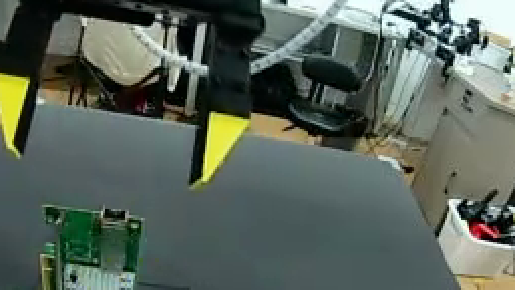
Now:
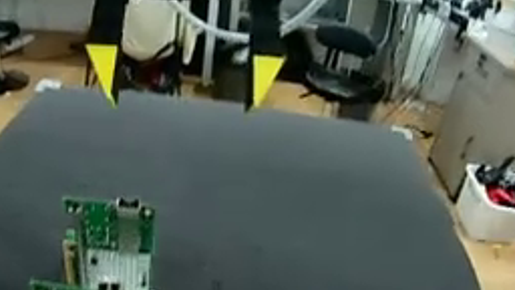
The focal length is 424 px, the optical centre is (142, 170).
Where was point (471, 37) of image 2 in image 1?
[457, 72]
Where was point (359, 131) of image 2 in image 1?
[344, 159]
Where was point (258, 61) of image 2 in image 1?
moved
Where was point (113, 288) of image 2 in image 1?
out of view
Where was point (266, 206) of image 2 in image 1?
[253, 231]
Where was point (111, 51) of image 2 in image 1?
moved
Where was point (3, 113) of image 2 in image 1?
out of view
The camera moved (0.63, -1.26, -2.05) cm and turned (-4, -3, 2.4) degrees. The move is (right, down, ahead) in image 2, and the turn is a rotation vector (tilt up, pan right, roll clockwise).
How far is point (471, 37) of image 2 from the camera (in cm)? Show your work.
In image 1: (457, 72)
Lens distortion: too large to triangulate
Depth ~ 150.2 cm
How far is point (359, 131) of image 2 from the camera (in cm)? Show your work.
In image 1: (344, 159)
Lens distortion: too large to triangulate
Depth ~ 66.3 cm
